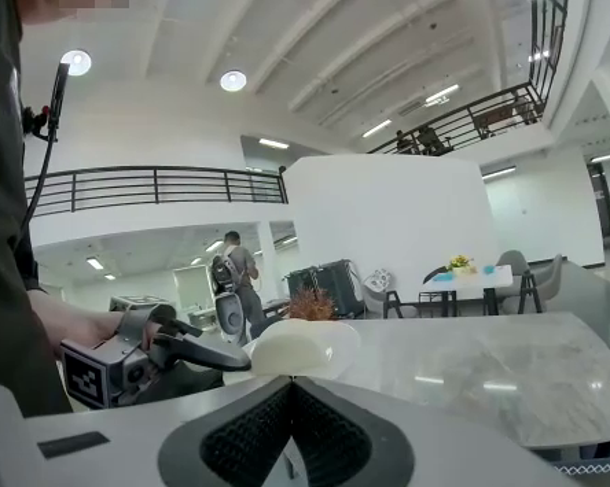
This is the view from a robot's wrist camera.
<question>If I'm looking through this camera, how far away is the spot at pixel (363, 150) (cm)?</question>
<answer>811.1</answer>
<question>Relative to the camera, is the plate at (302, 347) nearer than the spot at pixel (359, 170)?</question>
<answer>Yes</answer>
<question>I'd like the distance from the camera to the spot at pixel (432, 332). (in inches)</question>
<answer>27.6</answer>
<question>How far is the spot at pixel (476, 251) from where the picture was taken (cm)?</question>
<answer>253.9</answer>
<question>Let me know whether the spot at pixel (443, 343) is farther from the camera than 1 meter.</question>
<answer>No</answer>
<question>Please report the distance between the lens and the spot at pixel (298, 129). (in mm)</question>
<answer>6481</answer>
